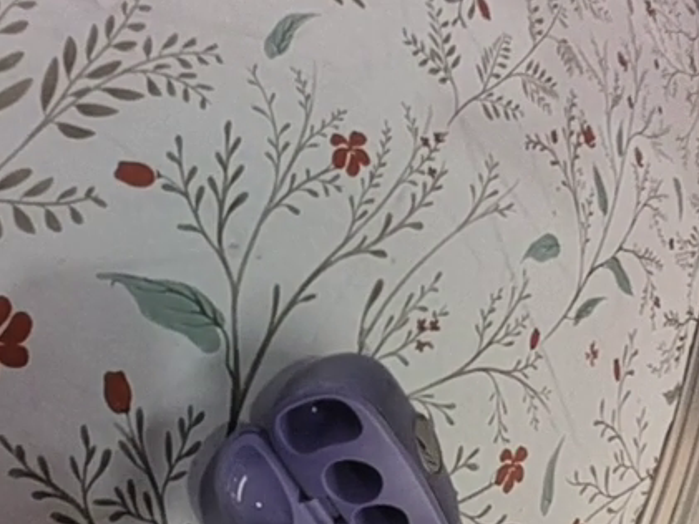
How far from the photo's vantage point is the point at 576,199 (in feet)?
0.76

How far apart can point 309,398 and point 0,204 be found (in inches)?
3.04

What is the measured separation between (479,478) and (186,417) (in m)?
0.10

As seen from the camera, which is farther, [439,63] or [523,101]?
[523,101]

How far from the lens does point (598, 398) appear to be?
0.23m

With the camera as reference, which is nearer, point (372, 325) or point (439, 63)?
point (372, 325)

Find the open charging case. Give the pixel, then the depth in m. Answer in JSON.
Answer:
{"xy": [336, 498], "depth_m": 0.120}

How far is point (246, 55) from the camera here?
0.14m

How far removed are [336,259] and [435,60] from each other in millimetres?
84

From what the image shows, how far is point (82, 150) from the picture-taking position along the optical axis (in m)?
0.12

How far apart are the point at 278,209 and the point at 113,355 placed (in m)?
0.06

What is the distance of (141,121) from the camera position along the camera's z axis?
0.12m

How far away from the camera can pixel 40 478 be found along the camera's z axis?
10.1 centimetres

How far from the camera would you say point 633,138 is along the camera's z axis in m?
0.28

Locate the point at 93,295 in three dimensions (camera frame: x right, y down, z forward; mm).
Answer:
(-55, 7, 113)

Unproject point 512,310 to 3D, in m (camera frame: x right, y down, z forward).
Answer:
(0.058, 0.017, 0.195)

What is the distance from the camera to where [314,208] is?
5.91 inches

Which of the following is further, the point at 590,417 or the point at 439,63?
the point at 590,417
